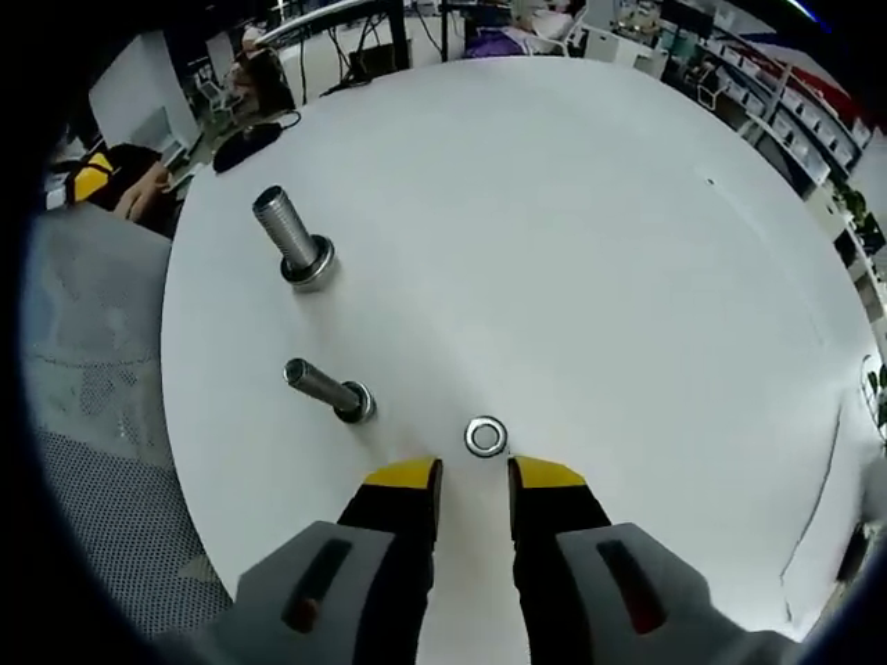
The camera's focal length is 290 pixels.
Can you estimate how wide the small steel washer seen at (x=485, y=421) actually is? Roughly is fine. Tell me briefly.
roughly 19 millimetres
In this picture, how far from the camera is the small steel washer seen at (x=485, y=421)? Roughly is fine. Answer in a sentence.
I'd estimate 131 millimetres.
